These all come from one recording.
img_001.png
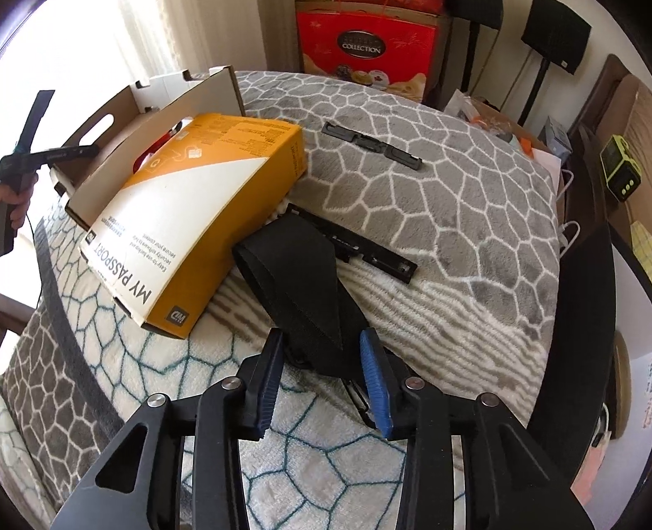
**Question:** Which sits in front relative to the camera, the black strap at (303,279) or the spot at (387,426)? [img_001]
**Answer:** The spot at (387,426) is in front.

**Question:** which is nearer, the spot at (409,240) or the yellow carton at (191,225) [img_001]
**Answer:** Should be the yellow carton at (191,225).

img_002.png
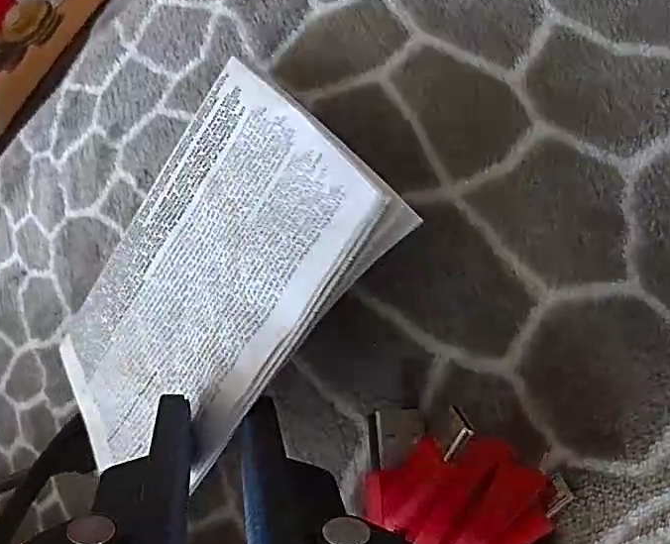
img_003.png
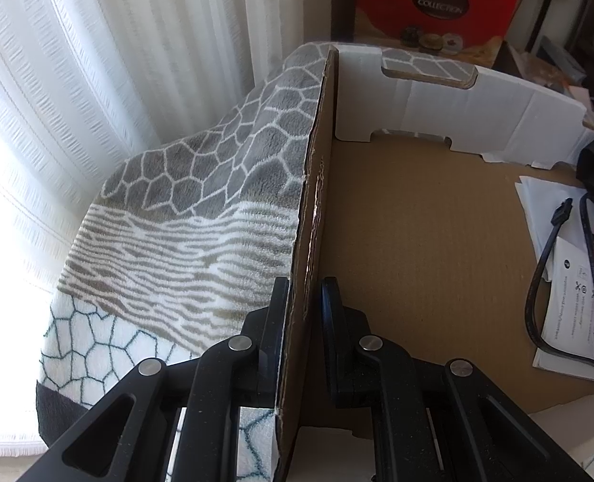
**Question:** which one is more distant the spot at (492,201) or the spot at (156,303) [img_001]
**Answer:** Looks like the spot at (492,201).

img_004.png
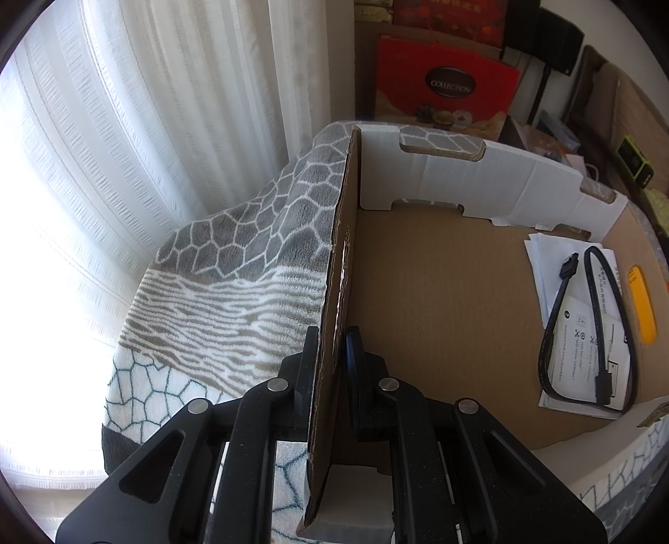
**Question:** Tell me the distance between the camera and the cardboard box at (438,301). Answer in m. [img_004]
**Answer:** Around 0.138 meters.

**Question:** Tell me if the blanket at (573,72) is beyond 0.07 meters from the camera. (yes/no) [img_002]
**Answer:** Yes

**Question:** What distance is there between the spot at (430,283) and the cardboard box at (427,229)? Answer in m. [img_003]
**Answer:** Roughly 0.029 meters in a straight line.

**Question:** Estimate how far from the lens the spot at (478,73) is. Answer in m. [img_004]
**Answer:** It's about 0.361 meters away.

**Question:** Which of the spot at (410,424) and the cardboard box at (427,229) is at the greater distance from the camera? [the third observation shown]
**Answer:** The cardboard box at (427,229) is more distant.

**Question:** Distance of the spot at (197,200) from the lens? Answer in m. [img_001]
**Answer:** Depth: 0.118 meters.

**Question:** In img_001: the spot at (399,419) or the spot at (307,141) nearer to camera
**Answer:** The spot at (399,419) is closer.

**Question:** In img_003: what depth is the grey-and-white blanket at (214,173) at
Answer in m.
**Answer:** Roughly 0.231 meters.

